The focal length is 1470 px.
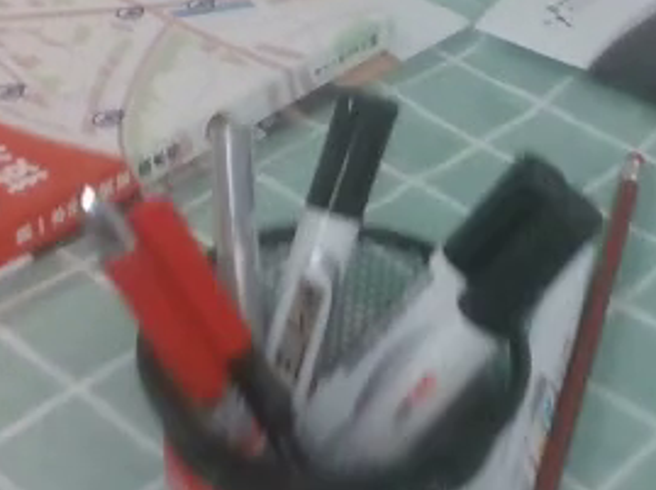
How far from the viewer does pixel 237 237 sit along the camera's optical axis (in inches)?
13.80

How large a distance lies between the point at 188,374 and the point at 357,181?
0.219 ft

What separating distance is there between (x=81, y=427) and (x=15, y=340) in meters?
0.048

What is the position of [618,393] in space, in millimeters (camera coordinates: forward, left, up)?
(482, -96, -49)

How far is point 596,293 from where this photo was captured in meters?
0.518

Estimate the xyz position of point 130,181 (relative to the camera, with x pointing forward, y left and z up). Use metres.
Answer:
(0.534, 0.070, 0.023)

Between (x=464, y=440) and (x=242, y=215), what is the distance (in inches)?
2.97

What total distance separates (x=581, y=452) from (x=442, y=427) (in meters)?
0.139

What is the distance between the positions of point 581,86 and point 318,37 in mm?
116

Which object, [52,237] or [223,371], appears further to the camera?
[52,237]

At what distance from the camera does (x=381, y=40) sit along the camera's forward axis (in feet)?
2.105

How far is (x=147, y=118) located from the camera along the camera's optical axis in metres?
0.558

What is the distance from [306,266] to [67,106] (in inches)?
9.15

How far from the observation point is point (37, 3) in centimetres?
61.8

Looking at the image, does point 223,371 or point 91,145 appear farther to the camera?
point 91,145

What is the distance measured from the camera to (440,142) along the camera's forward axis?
1.955 ft

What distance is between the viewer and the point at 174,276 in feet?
1.029

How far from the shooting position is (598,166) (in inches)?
23.04

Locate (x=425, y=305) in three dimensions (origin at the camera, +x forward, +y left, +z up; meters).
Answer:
(0.345, -0.023, -0.014)

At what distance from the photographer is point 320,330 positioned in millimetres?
348
